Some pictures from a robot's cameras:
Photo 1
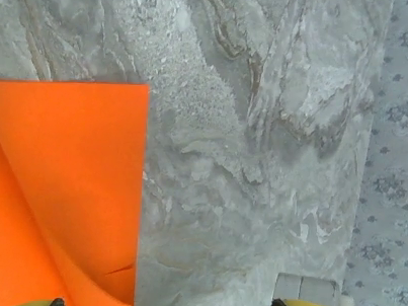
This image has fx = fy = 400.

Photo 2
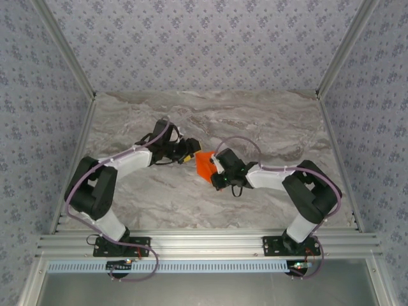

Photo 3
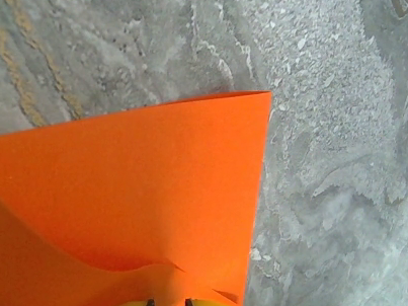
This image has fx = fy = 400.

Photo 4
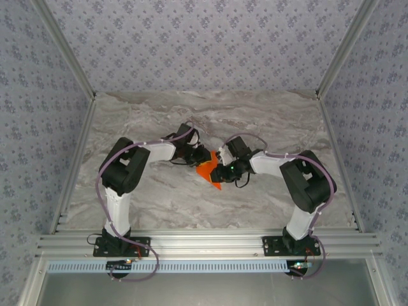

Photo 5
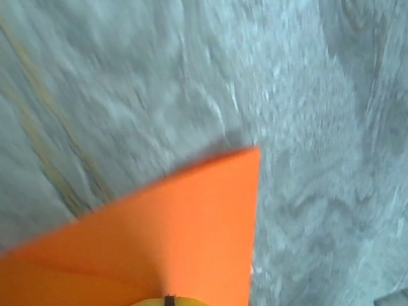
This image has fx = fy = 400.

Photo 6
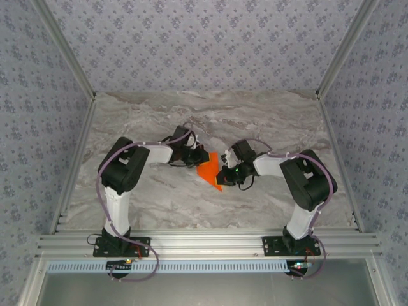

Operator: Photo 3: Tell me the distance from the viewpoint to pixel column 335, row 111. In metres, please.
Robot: 0.139
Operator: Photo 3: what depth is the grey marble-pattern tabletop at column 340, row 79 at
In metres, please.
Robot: 0.135
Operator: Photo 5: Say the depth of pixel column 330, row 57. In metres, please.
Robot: 0.153
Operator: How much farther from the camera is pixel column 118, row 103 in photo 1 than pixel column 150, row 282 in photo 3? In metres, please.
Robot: 0.100
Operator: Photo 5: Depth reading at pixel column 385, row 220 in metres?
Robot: 0.308
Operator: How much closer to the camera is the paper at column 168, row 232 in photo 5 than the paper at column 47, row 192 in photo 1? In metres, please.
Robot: 0.073
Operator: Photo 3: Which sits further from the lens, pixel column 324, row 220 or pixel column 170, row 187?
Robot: pixel column 324, row 220
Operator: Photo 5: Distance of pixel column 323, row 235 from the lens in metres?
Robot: 0.189
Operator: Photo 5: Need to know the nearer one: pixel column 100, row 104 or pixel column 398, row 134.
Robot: pixel column 100, row 104
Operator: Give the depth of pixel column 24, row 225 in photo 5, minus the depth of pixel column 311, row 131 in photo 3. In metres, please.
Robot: -0.069
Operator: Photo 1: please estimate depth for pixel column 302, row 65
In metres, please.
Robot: 0.371
